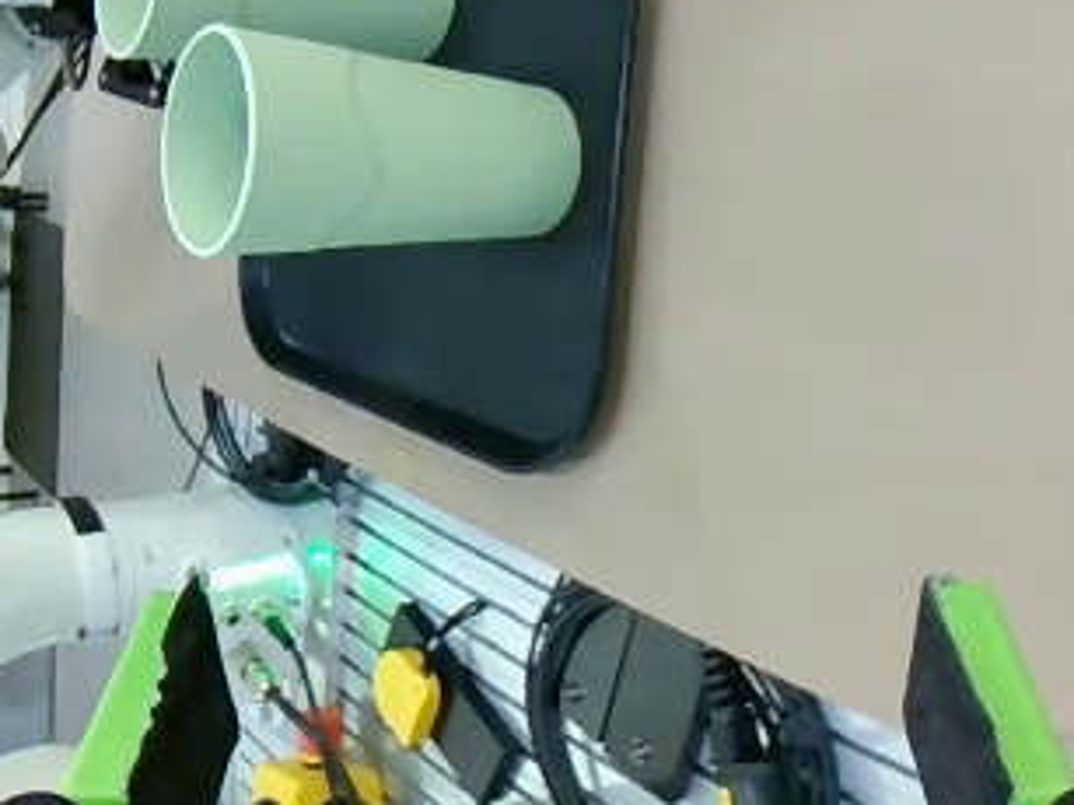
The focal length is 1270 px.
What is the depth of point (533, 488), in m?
0.563
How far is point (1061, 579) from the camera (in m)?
0.360
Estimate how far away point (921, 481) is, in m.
0.402
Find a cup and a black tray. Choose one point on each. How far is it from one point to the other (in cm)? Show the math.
Cup: pixel (302, 145), depth ≈ 44.2 cm
Black tray: pixel (474, 344), depth ≈ 59.8 cm
Offset across the image ≈ 9.6 cm
Depth offset = 59.8 - 44.2 = 15.6 cm
Total distance = √(offset across the image² + depth offset²) = √(9.6² + 15.6²) = 18.3 cm
